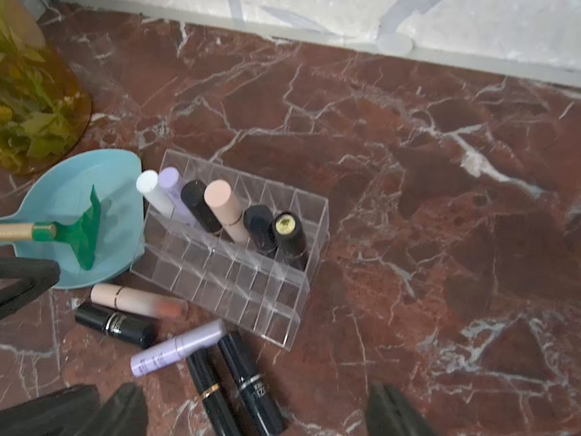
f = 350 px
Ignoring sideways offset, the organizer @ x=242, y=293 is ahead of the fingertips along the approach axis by 18 cm.
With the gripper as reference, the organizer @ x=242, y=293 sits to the left.
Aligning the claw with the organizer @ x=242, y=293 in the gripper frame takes 1 cm to the left and 12 cm down.
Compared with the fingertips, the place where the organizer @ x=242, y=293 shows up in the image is higher.
